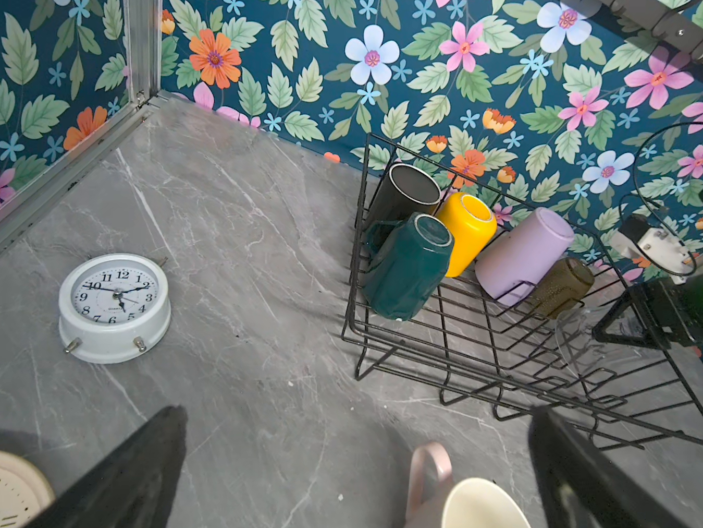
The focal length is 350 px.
Prompt: For the fingers to point straight at the white mug, how much horizontal and vertical travel is needed (millimeters)? Roughly is fine. Count left and down as positive.
Response: (-91, 222)

Prompt: what sideways move puts the gripper in line with the round white clock at pixel (113, 294) (millimeters)? Roughly is fine. Count left as positive.
Response: 217

Prompt: Forward gap along the gripper's axis between gripper tips and the white mug (millimeters)? Roughly is fine.
Response: 91

Prompt: By how much should the gripper move forward to bring its tips level with the round white clock at pixel (113, 294) (millimeters)? Roughly is fine.
Response: 197

